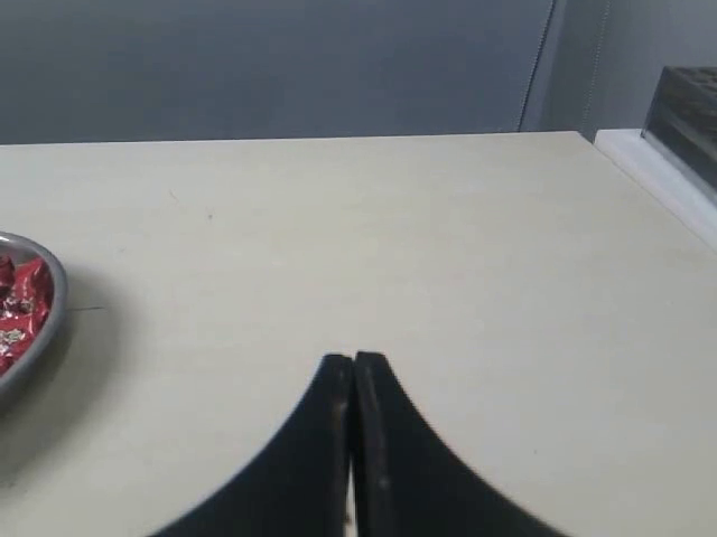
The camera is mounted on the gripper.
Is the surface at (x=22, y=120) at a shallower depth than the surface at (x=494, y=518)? no
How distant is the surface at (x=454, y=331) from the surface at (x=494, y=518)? around 34.3cm
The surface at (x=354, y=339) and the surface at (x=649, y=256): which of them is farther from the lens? the surface at (x=649, y=256)
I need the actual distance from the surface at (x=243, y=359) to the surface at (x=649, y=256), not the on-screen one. around 35.1cm
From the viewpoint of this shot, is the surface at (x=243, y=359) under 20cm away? no
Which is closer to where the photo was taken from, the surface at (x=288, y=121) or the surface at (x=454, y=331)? the surface at (x=454, y=331)
